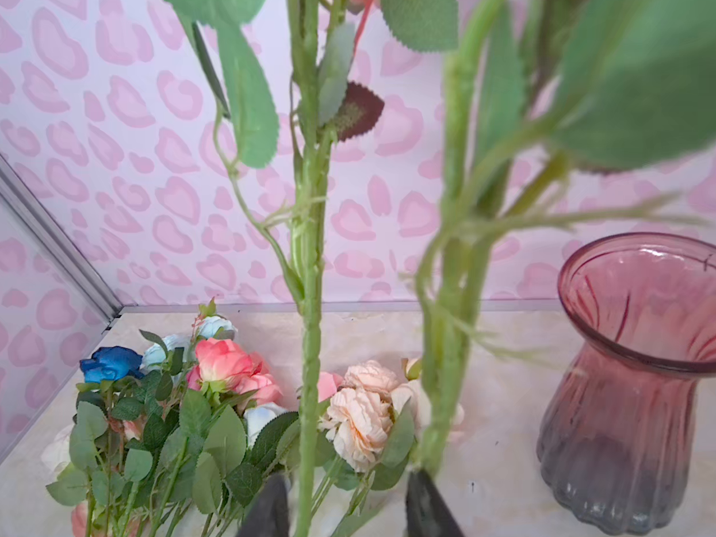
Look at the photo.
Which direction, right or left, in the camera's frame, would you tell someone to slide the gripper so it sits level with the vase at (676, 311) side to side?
Right.

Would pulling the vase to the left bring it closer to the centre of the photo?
Yes.

